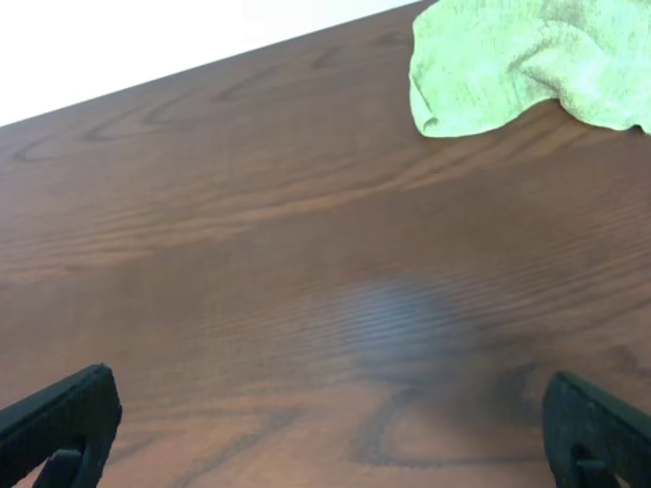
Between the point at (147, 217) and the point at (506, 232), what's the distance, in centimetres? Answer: 35.4
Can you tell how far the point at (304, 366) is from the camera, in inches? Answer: 12.7
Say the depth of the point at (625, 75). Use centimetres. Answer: 37.4
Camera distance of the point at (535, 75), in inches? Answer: 15.8
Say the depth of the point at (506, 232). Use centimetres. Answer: 35.0
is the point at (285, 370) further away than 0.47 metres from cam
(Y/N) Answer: N.
